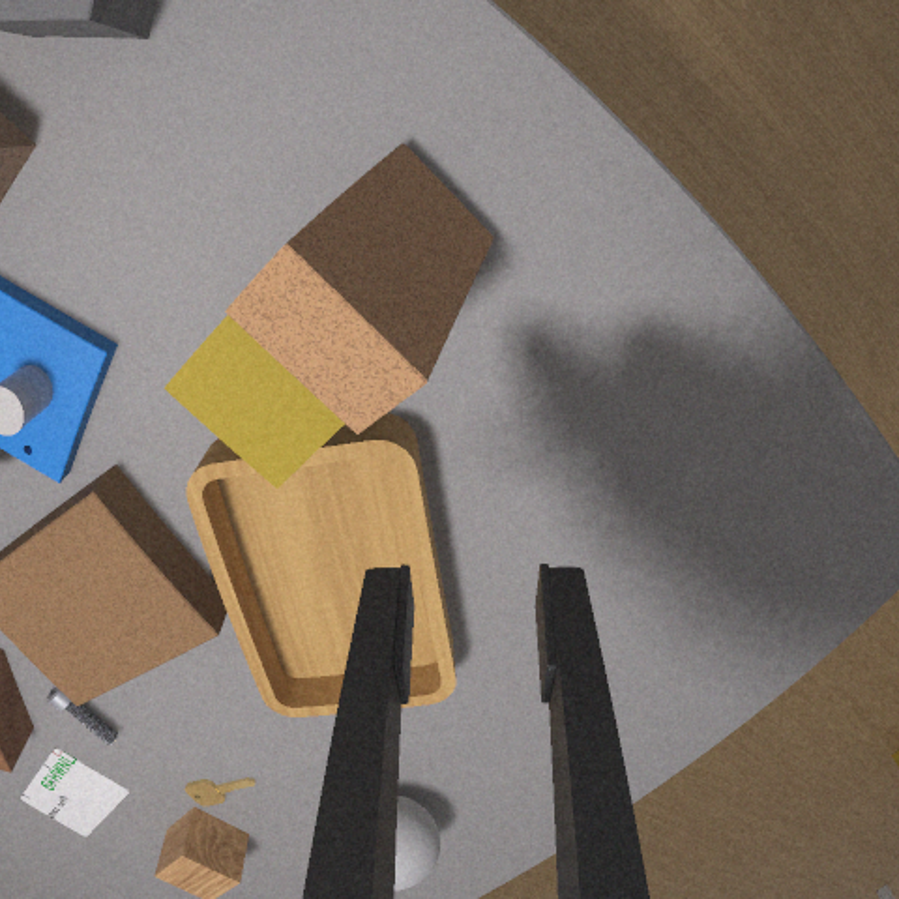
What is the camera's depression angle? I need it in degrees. Roughly 65 degrees.
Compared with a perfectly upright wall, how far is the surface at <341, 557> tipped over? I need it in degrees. Roughly 90 degrees.
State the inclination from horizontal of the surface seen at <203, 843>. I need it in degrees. Roughly 90 degrees.
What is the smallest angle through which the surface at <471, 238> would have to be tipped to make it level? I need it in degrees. Roughly 69 degrees.
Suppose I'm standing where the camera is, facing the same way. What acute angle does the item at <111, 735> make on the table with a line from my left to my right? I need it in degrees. Roughly 55 degrees.
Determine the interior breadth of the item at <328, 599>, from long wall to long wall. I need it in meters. Roughly 0.08 metres.
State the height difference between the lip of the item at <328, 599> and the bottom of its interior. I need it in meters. Roughly 0.02 metres.
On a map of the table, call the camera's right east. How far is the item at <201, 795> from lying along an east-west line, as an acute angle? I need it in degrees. Roughly 24 degrees.
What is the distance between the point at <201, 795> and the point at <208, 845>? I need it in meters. Roughly 0.03 metres.
